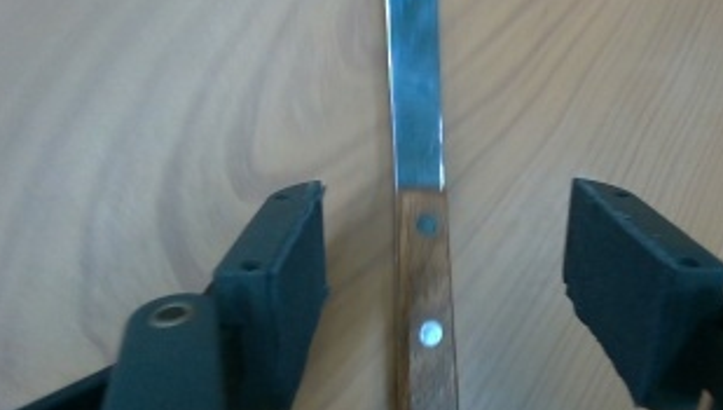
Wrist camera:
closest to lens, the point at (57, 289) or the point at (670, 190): The point at (57, 289).
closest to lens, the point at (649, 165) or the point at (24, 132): The point at (24, 132).
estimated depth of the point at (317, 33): 0.140 meters.
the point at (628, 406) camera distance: 0.145 meters.
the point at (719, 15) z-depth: 0.160 meters.
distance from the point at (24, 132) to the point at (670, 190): 0.181 meters.
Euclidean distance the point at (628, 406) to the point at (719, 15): 0.133 meters.
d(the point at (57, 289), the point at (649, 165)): 0.168 meters.
